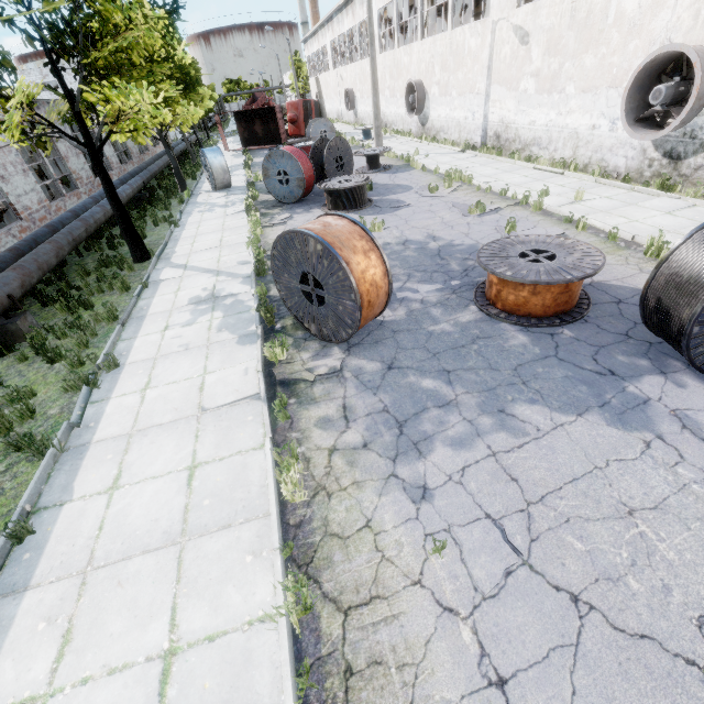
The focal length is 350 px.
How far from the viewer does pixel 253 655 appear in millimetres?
3014

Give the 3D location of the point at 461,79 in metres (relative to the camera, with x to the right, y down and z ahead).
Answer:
(5.97, -14.84, 19.19)

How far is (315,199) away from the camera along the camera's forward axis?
15242mm

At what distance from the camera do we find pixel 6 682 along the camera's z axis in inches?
121

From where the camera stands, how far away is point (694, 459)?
154 inches

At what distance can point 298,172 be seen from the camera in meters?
14.1

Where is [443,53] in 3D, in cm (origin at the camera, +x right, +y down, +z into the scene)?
(526, -1709, 2014)

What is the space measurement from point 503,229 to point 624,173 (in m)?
5.98

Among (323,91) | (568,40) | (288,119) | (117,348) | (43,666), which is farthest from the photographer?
(323,91)

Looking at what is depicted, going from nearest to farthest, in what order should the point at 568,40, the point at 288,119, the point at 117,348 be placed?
1. the point at 117,348
2. the point at 568,40
3. the point at 288,119

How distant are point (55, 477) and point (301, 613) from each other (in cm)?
402

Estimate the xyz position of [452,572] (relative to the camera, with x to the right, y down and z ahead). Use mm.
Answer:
(950, 2082, 3322)

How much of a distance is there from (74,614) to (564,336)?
23.9 feet

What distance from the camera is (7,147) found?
13977mm

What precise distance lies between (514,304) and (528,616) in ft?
15.6

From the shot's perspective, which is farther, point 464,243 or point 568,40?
point 568,40

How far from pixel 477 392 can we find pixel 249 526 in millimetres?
3480

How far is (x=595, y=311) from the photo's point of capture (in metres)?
6.30

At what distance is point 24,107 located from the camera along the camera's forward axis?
7.85 meters

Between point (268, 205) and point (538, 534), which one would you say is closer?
point (538, 534)

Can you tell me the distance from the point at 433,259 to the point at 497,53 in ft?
46.6

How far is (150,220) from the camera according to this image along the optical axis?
49.5 ft

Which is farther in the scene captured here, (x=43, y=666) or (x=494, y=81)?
(x=494, y=81)
